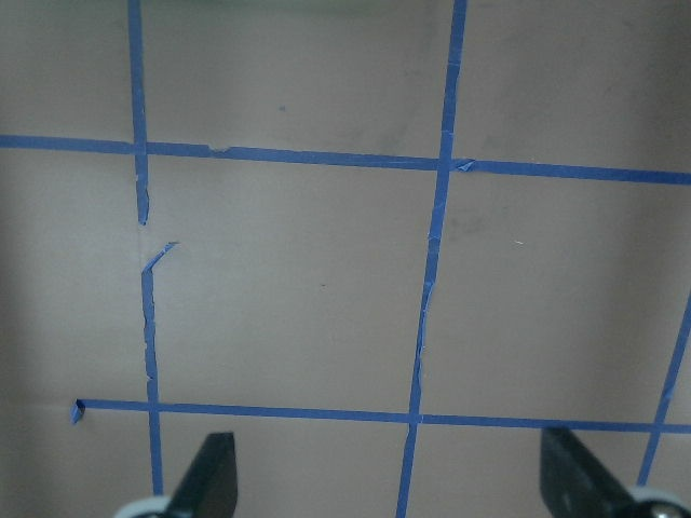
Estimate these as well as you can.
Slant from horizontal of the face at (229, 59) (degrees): 0
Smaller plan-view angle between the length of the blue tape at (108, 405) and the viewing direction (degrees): 88
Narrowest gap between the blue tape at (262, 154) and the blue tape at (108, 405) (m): 0.227
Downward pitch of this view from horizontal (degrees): 73
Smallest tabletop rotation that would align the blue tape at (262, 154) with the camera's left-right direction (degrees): 3
